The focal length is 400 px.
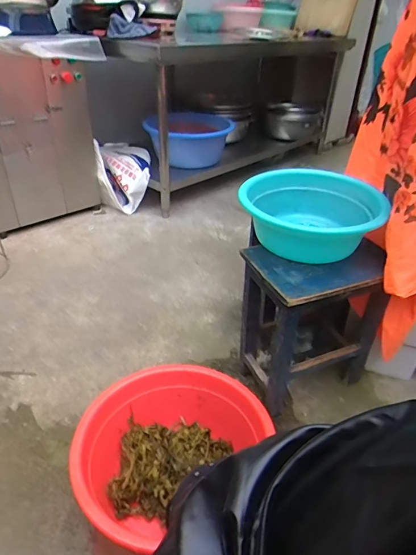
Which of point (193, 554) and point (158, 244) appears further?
point (158, 244)

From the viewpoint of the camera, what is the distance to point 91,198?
1.93 meters

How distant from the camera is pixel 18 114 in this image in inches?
62.61

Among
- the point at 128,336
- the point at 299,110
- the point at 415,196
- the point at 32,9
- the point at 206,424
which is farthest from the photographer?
the point at 299,110

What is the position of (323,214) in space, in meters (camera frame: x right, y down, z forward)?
(0.307, -0.169, 1.056)

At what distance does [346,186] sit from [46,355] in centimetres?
98.6

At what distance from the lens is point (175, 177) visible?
2.25 metres

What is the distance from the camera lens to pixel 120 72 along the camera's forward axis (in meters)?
1.74

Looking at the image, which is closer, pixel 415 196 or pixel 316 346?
pixel 415 196

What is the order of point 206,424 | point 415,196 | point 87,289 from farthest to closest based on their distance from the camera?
1. point 87,289
2. point 206,424
3. point 415,196

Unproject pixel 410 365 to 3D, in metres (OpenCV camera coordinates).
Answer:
(0.576, 0.252, 1.128)

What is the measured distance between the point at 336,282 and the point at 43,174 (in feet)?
4.63

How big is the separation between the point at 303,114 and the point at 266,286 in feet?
6.86

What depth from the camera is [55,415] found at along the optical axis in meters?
1.02

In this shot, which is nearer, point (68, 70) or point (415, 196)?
point (415, 196)

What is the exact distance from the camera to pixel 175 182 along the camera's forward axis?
2252 millimetres

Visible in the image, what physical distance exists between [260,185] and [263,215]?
196 mm

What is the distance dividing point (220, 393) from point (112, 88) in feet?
5.07

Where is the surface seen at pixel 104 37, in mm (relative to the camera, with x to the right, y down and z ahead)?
(-464, -1072, 1769)

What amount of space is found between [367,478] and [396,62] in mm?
1327

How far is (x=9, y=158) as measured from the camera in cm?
163.0

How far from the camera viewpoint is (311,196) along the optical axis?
1.05 meters

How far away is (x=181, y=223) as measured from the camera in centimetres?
194.5
